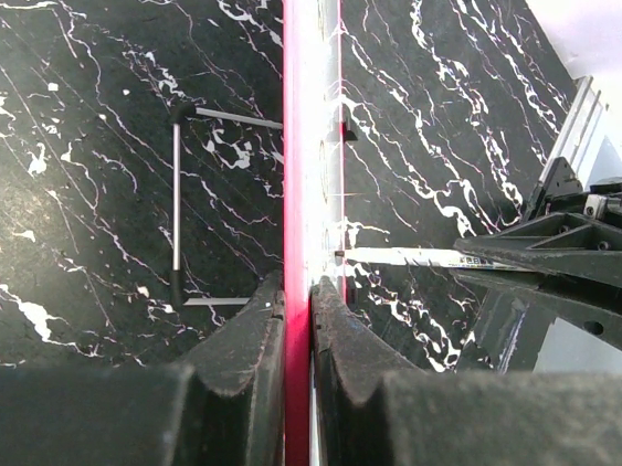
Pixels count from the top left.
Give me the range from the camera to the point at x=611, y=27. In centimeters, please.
68.1 centimeters

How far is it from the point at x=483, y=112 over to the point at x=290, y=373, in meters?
0.564 meters

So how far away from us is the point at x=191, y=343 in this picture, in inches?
13.8 inches

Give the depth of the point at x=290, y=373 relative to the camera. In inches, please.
4.3 inches

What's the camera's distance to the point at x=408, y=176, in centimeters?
50.4 centimeters

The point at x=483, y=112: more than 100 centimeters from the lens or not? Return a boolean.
False

